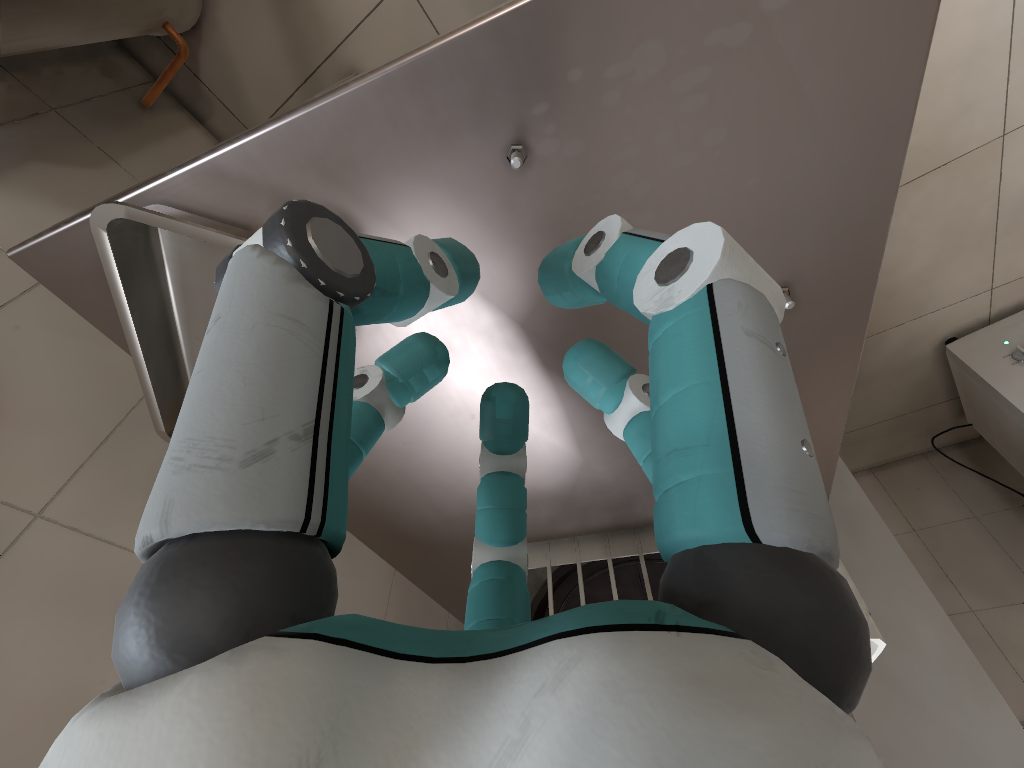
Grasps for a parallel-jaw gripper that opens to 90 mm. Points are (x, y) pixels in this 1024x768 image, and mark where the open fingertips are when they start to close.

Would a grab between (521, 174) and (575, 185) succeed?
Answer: No

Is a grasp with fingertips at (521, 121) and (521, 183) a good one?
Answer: Yes

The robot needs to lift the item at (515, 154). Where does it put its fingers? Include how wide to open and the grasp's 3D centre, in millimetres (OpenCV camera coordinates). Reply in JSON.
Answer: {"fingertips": [[516, 129], [517, 176]], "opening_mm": 30, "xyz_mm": [3, -157, 298]}

